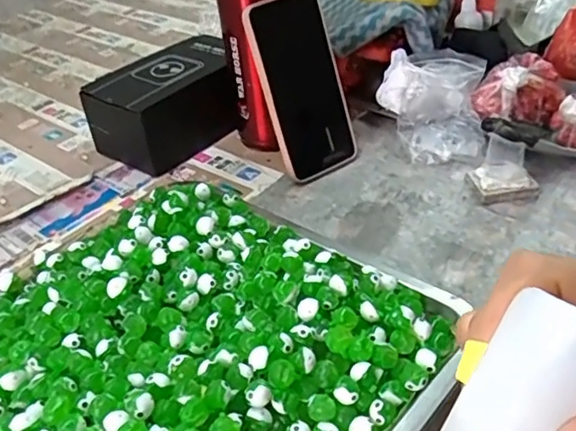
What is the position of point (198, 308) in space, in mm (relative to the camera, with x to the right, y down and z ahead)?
(-59, 62, 389)

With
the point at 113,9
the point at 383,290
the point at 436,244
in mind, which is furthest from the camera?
the point at 113,9

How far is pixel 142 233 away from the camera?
1.423 ft

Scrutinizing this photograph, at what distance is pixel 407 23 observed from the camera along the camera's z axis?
61.2 centimetres

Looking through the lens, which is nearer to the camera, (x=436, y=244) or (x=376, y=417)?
(x=376, y=417)

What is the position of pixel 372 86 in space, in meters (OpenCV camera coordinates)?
(0.092, -0.140, 0.637)

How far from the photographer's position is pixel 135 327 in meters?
0.37

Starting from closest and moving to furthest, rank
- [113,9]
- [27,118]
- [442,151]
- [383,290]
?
[383,290]
[442,151]
[27,118]
[113,9]

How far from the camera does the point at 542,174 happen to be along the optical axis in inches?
20.45

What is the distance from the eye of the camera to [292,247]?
0.43 m

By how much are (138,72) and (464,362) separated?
52.4cm

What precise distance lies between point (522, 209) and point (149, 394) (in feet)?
1.08

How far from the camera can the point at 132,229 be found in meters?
0.44

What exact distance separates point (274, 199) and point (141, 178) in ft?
0.47

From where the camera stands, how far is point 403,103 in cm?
56.8

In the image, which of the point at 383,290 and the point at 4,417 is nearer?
the point at 4,417

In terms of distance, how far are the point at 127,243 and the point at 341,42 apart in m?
0.32

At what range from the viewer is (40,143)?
0.66 meters

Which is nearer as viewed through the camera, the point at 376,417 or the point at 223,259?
the point at 376,417

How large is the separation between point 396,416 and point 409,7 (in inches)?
16.77

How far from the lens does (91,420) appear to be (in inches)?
12.67

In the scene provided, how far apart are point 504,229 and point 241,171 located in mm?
249

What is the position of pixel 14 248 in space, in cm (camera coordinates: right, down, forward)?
(-23.8, 2.9, 51.1)
